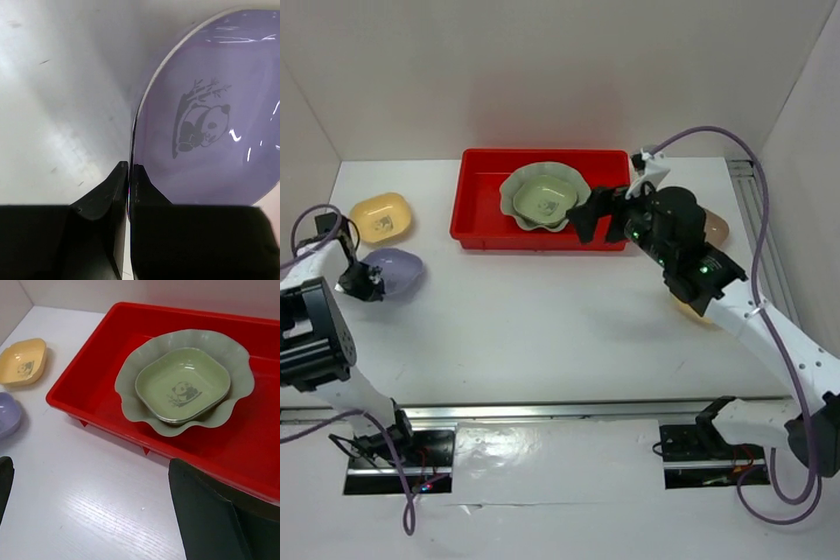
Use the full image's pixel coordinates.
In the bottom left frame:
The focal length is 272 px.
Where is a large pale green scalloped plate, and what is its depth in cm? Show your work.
Pixel: (239, 368)
Endpoints: (120, 395), (249, 367)
Size in the image = √((249 - 120)² + (395 - 367)²) = 132 px
Real size ≈ 21.1 cm
Depth = focal length × real size / size in the image = 272 × 21.1 / 132 = 43.5 cm
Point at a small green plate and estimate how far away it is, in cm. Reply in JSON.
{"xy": [182, 385], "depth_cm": 51.2}
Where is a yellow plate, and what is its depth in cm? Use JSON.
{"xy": [21, 361], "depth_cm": 72.5}
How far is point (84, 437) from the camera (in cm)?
54.8
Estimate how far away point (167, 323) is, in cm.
56.4
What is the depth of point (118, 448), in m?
0.51
